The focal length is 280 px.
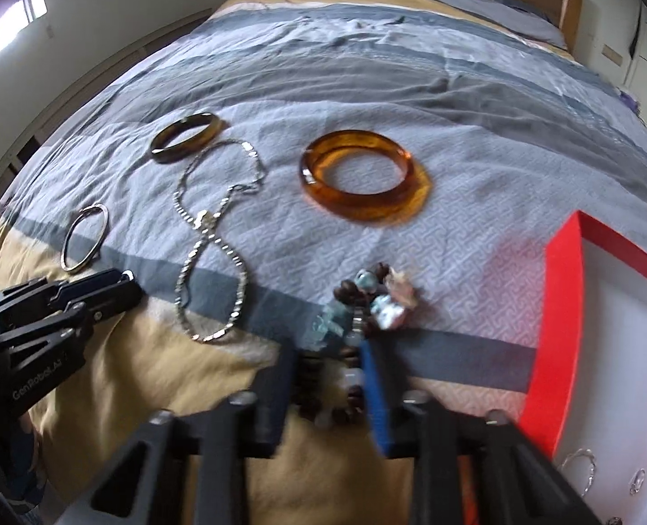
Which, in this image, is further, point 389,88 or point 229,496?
point 389,88

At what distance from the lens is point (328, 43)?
341 mm

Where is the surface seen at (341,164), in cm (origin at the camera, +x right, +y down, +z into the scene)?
(1.2, -6.4, 17.3)

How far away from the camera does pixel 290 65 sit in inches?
11.29

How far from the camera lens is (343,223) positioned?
0.149 metres

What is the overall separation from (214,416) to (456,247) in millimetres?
133

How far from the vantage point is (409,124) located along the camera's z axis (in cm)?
19.3

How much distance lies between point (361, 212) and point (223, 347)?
10.1 centimetres

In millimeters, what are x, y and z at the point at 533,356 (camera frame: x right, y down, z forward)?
(100, 44, 98)

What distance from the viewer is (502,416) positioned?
0.063 metres

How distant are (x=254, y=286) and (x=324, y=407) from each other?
6.5 cm

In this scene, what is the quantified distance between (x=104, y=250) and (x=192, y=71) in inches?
14.71

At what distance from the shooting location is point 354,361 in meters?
0.108

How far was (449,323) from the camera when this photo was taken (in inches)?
4.44

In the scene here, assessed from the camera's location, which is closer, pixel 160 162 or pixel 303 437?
pixel 303 437

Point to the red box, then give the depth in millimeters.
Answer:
[558,330], 82 millimeters

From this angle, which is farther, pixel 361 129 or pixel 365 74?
pixel 365 74

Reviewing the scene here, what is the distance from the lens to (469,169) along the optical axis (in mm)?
163
